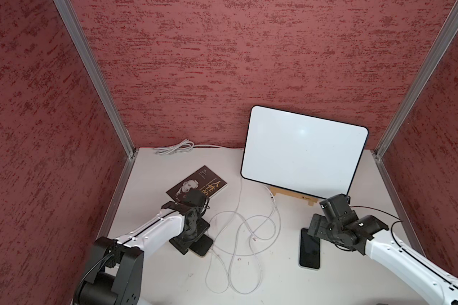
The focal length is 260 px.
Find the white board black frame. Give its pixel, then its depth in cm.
(315, 156), 91.7 cm
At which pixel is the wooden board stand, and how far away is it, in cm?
(312, 201), 101.7 cm
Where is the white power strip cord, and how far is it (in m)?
(186, 144), 1.211 m
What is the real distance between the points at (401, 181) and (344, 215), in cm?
63.5
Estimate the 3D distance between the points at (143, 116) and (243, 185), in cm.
53.1
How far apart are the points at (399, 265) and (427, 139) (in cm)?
66.7
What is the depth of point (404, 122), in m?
1.096
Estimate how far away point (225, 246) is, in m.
0.930
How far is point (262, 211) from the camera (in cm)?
102.2
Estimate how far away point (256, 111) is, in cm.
95.4
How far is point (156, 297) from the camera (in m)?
0.832
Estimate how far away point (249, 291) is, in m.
0.830
